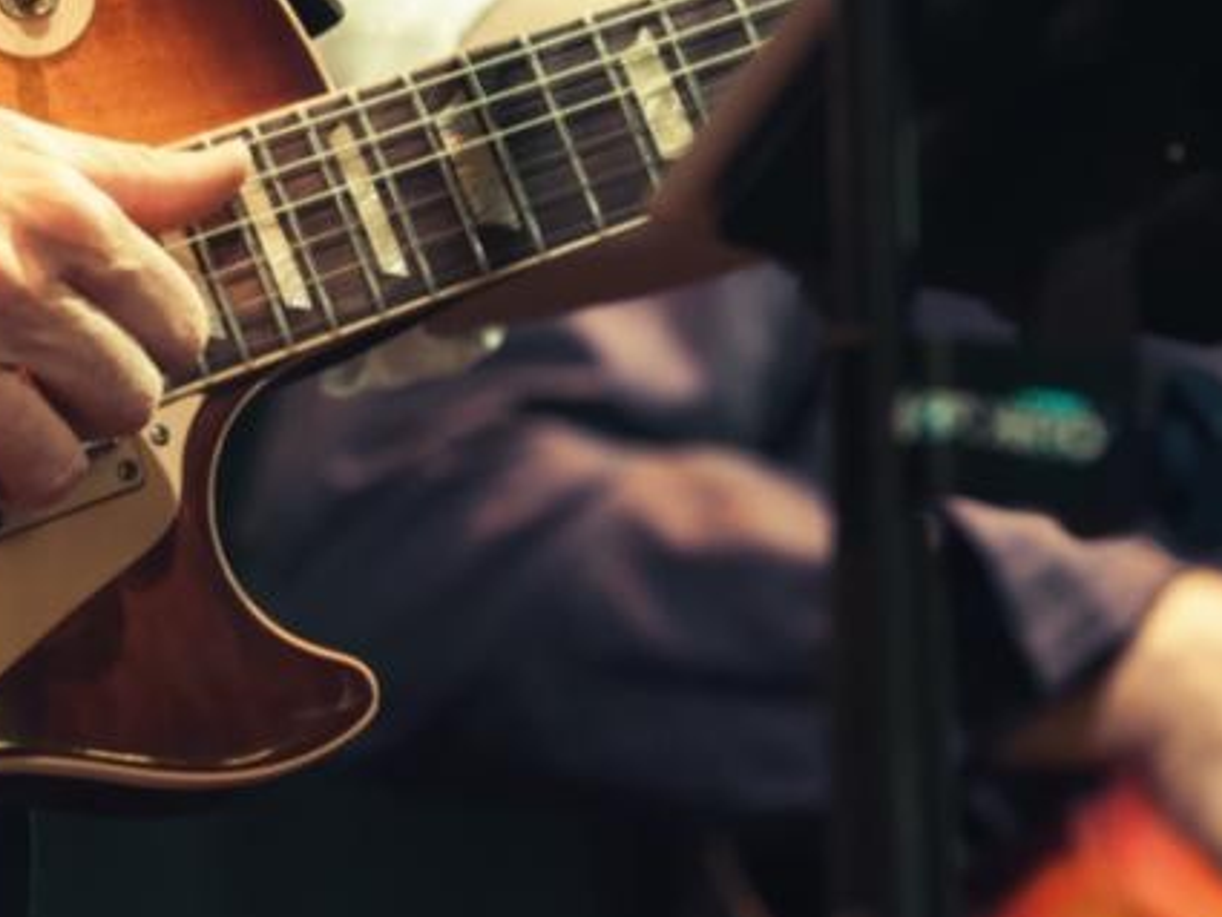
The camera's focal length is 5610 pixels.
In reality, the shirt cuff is 0.07 m wide.
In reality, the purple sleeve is 0.17 m wide.
